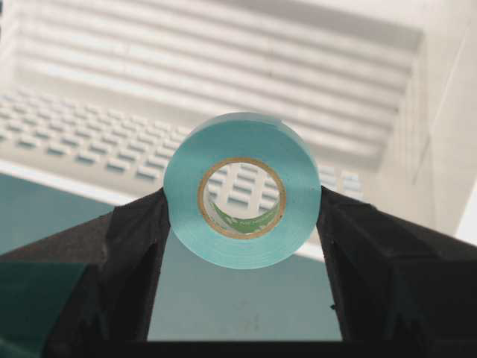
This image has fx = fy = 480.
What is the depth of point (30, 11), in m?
0.322
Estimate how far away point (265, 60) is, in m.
0.313
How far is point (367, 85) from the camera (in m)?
0.310
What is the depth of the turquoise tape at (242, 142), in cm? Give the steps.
Physical size ≈ 5.3 cm
Edges: (227, 114), (258, 268)
Apparent size = √((258 - 227)² + (268 - 114)²) = 157 px
Depth = focal length × physical size / apparent size = 480 × 5.3 / 157 = 16.2 cm
